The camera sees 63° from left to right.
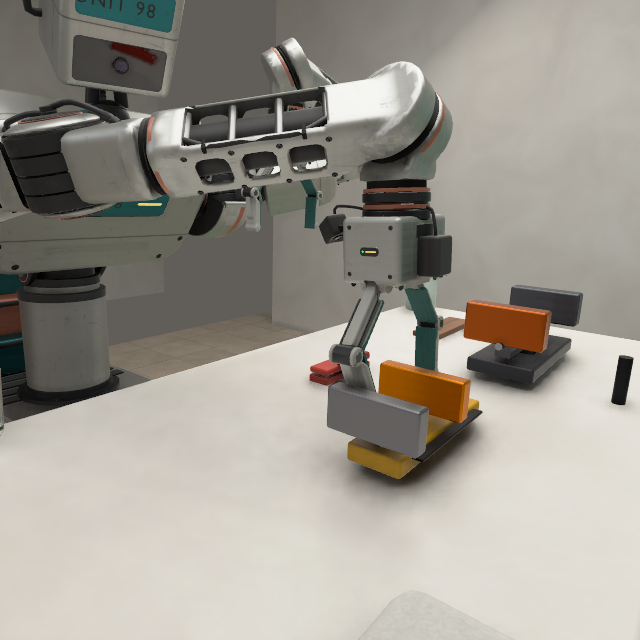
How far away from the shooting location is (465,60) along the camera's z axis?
110.38 inches

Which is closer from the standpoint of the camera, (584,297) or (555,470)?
(555,470)

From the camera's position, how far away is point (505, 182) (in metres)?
2.78

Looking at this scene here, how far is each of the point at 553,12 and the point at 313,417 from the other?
2.76 meters

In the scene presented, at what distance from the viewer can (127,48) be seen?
0.78 metres

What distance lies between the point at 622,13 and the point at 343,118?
2.64 meters

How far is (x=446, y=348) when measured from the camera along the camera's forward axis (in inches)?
34.05

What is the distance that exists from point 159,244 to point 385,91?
716 millimetres

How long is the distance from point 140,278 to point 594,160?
3874 mm

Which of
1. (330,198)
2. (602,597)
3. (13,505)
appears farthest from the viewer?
(330,198)

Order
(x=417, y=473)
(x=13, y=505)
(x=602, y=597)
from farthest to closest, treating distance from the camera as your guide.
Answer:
1. (x=417, y=473)
2. (x=13, y=505)
3. (x=602, y=597)

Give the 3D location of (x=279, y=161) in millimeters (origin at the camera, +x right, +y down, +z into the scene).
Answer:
(-36, -142, 467)

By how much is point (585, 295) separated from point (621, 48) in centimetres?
114.7

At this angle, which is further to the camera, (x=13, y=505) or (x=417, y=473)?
(x=417, y=473)

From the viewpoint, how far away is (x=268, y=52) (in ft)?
2.74

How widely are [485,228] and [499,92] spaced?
70.4cm

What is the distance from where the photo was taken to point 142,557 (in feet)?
1.14

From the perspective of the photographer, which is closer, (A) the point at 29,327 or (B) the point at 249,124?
(B) the point at 249,124

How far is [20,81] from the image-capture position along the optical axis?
150.51 inches

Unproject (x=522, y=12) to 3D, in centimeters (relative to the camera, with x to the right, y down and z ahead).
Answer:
(101.3, -153.8, 259.8)

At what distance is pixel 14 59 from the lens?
3768mm

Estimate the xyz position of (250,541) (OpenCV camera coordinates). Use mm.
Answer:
(-49, 156, 367)

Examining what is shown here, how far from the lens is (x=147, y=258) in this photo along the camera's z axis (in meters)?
1.06
